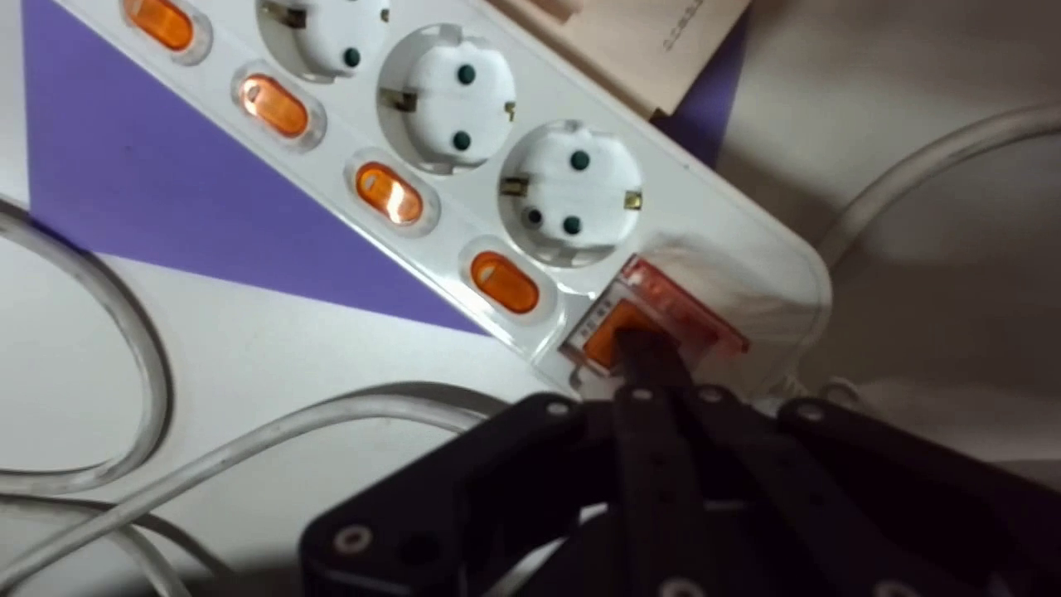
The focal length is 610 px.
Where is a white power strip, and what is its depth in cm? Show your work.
Location: (399, 100)
Opposite edges: (377, 246), (535, 39)
Size in the image = √((535 - 377)² + (246 - 39)²) = 260 px
Actual size ≈ 7.3 cm
Depth = focal length × actual size / size in the image = 610 × 7.3 / 260 = 17.1 cm
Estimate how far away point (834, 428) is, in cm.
11.5
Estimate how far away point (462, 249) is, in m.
0.175
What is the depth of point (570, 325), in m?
0.174
